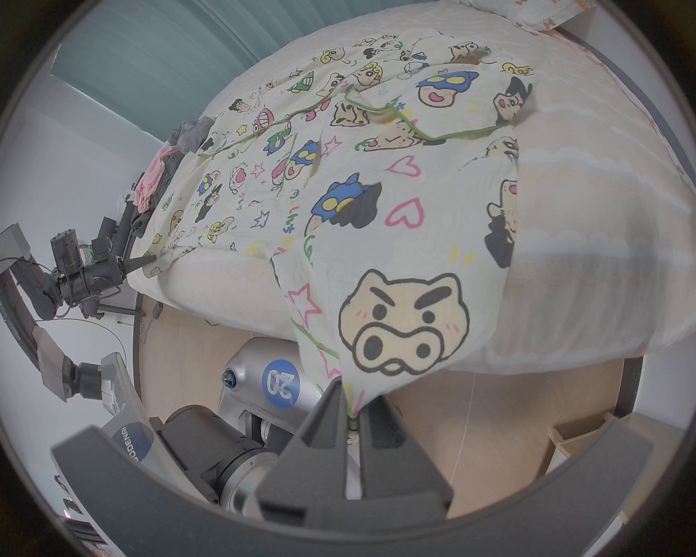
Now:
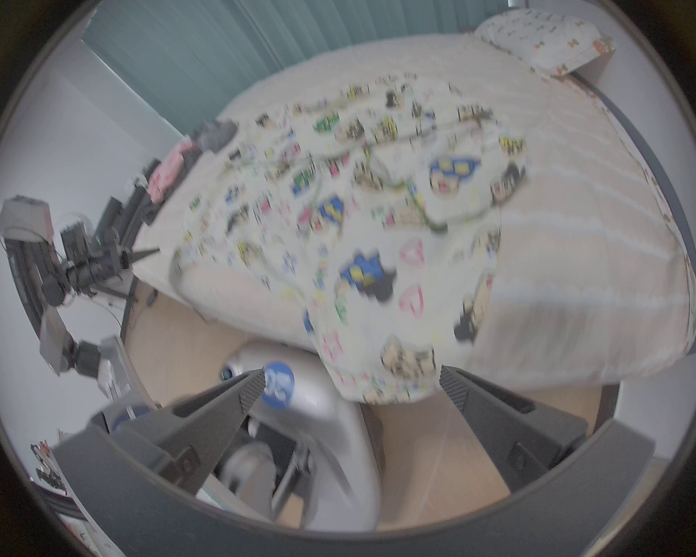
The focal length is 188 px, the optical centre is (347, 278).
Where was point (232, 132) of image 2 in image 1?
[208, 127]
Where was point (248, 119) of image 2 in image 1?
[223, 110]
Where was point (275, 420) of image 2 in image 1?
[284, 421]
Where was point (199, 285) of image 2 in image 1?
[180, 282]
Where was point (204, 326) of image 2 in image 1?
[210, 330]
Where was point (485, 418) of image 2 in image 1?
on the gripper
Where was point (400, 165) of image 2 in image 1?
[388, 97]
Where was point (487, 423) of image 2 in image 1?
on the gripper
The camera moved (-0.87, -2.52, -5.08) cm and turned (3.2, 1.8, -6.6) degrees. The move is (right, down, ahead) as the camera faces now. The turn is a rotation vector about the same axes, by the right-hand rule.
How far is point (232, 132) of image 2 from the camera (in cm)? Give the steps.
Match in image 1: (208, 127)
Lens distortion: too large to triangulate
Depth ≈ 46.8 cm
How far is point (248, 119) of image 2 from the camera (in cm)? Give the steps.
Match in image 1: (223, 110)
Lens distortion: too large to triangulate
Depth ≈ 49.0 cm
